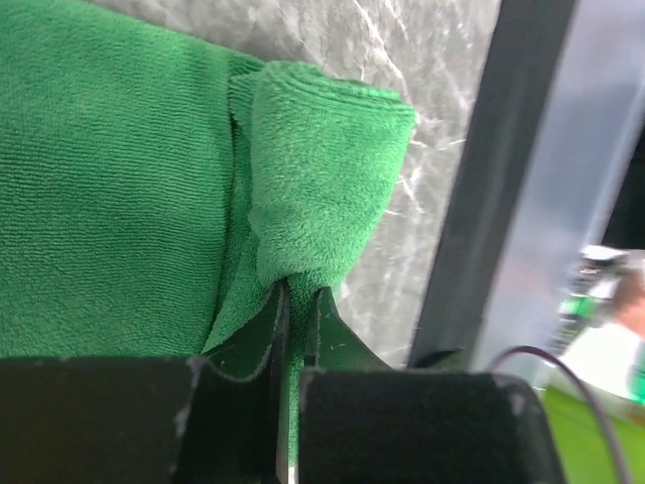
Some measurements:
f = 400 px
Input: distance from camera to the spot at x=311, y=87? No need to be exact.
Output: 11 cm
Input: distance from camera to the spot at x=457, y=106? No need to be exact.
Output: 24 cm
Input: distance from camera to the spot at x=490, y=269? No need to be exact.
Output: 36 cm
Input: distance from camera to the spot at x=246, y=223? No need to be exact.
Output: 14 cm
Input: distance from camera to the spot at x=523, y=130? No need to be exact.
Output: 31 cm
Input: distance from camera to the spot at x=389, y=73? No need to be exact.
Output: 19 cm
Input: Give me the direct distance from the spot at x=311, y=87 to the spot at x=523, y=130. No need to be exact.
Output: 26 cm
